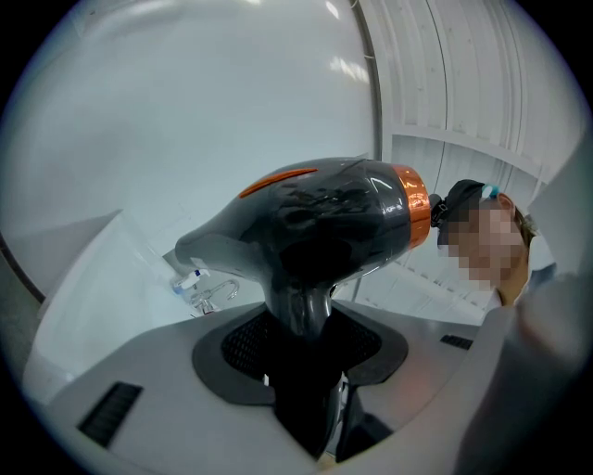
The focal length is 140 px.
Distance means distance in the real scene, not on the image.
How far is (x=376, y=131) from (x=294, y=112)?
122.8 centimetres

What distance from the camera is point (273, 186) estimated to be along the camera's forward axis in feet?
0.277

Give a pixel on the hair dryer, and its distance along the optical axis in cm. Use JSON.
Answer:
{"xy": [324, 218], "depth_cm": 7.6}

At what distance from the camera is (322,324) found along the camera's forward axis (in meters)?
0.082

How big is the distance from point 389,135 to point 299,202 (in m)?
1.673

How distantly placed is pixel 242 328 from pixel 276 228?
0.203 feet

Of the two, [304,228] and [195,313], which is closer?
[304,228]

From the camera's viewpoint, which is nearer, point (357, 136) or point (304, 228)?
point (304, 228)

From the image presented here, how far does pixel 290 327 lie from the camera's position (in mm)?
80

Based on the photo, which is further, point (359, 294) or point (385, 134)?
point (359, 294)

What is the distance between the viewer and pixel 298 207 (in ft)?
0.256

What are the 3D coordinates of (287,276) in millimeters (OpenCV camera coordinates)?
(-5, 25, 85)

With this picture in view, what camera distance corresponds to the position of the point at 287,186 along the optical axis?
82 mm

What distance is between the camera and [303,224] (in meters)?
0.077

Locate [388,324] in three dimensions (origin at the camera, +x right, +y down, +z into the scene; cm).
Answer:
(5.2, 4.9, 6.2)

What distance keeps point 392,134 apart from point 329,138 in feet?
2.714

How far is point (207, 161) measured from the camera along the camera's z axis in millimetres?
458

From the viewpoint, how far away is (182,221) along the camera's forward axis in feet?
1.558
